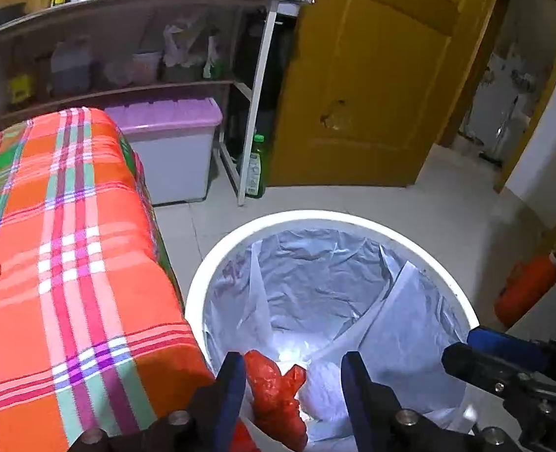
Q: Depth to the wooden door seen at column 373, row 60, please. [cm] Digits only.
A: 96.6
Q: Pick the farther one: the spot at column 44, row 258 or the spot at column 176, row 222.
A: spot at column 176, row 222
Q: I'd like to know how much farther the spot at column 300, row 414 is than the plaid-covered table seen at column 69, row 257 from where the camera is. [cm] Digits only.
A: 14.3
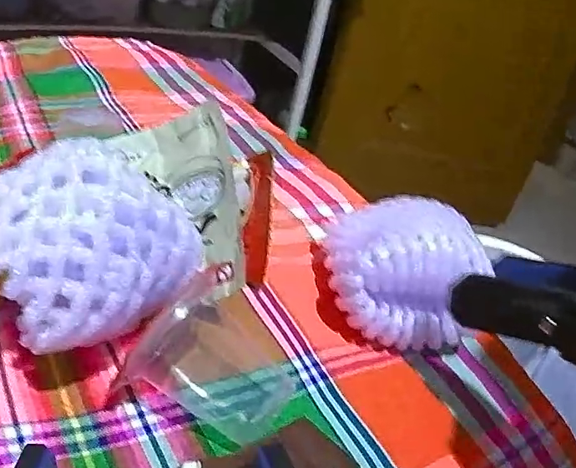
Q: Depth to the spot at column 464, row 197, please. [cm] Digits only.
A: 152.6
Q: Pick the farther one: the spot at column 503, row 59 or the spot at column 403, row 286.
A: spot at column 503, row 59
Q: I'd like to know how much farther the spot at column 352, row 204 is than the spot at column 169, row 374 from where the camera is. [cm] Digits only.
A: 13.1
